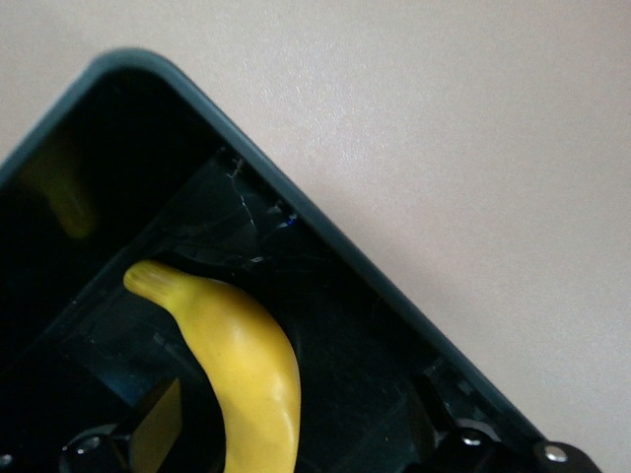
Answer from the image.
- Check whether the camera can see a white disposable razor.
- No
- What's the distance to the spot at x=457, y=271 from the camera position (cm)?
- 19.8 centimetres
- Tell me the distance between the spot at x=26, y=394 and the banana seen at x=237, y=370. Use cm. If it isn't there, say absent.
- 12.6 centimetres
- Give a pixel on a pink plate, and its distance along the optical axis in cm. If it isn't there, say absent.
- absent
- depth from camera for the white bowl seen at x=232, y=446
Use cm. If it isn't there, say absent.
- absent
- Report the depth value at the spot at x=443, y=243. Use cm.
- 19.5 centimetres
